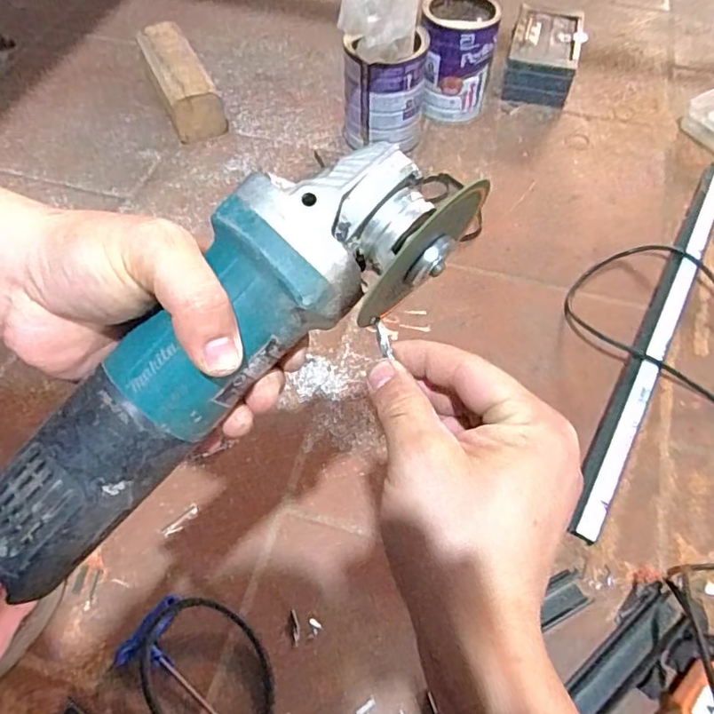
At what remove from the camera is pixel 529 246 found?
84.6 cm

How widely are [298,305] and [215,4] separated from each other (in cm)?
119.9

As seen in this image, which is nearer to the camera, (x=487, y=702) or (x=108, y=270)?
(x=487, y=702)

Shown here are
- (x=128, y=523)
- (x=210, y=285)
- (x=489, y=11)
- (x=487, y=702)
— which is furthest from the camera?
(x=489, y=11)

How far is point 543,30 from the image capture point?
1.013 m

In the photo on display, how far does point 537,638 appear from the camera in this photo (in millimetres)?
213

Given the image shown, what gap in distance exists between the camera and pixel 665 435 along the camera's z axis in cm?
68.5

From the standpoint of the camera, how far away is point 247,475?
2.153ft

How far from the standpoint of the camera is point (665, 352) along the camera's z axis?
73.4 centimetres

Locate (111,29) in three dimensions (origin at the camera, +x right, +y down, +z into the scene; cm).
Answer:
(-48.1, -64.0, 114.2)

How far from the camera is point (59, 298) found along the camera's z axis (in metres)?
0.246

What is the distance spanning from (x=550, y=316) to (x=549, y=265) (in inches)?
3.48

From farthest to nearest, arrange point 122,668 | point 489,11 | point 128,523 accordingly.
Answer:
point 489,11, point 128,523, point 122,668

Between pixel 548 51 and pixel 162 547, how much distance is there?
97.0 centimetres

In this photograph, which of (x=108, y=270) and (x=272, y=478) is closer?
(x=108, y=270)

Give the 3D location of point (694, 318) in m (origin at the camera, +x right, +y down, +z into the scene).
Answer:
(0.448, -0.051, 0.775)

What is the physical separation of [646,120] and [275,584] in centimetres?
96.1

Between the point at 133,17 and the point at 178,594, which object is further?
the point at 133,17

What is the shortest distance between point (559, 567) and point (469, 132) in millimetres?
700

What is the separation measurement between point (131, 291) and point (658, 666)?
0.579 metres

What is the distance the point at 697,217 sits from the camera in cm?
86.1

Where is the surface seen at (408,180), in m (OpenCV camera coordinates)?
(0.023, -0.080, 0.264)

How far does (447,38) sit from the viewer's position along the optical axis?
2.923 ft
